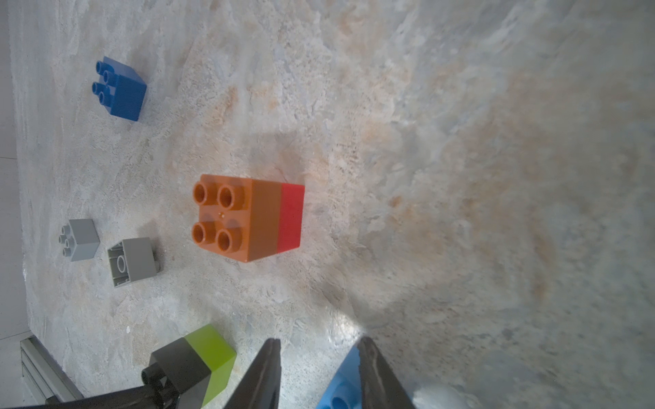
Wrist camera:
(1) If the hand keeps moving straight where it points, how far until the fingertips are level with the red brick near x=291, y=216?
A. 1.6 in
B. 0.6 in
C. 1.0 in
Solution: A
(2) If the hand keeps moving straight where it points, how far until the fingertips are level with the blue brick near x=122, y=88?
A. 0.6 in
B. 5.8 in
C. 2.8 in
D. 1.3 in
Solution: B
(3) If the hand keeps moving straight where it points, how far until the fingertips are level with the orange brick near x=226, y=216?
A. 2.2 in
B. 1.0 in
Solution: B
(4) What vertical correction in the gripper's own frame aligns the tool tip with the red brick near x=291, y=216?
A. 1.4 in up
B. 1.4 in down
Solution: A
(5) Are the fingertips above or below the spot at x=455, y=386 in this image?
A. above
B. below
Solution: A
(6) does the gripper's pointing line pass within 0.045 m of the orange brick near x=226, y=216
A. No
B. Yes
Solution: A
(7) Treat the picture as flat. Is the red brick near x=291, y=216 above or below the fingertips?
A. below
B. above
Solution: B
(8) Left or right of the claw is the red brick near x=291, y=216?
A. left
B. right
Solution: A
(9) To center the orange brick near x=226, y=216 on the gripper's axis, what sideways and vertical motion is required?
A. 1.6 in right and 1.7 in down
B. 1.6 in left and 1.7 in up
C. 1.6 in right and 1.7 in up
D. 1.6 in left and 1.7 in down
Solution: B
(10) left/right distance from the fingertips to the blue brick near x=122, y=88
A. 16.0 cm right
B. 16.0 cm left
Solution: B
